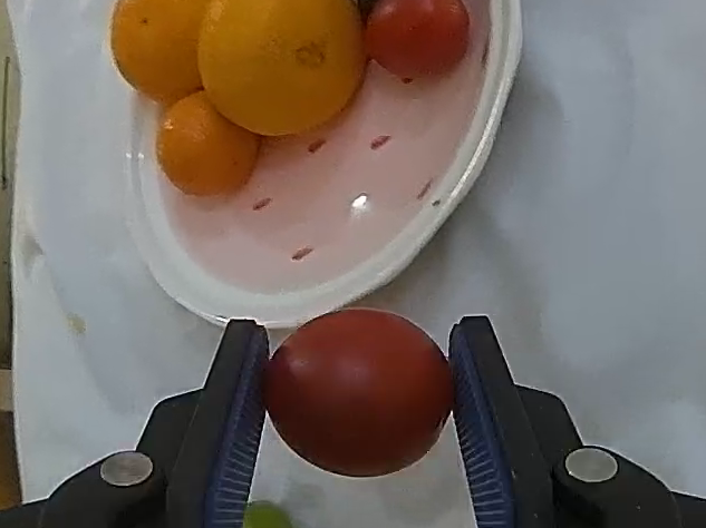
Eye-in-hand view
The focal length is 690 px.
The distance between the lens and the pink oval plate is 25.4 cm.
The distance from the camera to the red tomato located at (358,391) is 10.8 cm.
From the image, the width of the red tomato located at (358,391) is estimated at 3.1 cm.
